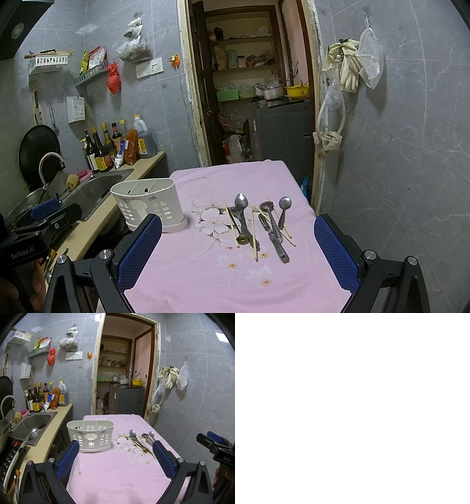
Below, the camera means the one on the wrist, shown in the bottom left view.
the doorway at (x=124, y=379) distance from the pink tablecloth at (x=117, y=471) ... 1562 millimeters
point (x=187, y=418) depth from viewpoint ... 677 millimeters
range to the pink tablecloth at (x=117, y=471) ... 288 millimeters
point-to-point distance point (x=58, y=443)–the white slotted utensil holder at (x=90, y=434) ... 764 millimeters
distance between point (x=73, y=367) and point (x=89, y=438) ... 762 millimeters
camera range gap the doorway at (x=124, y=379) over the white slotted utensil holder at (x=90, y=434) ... 1255 millimeters
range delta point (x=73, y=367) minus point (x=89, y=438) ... 410 millimeters
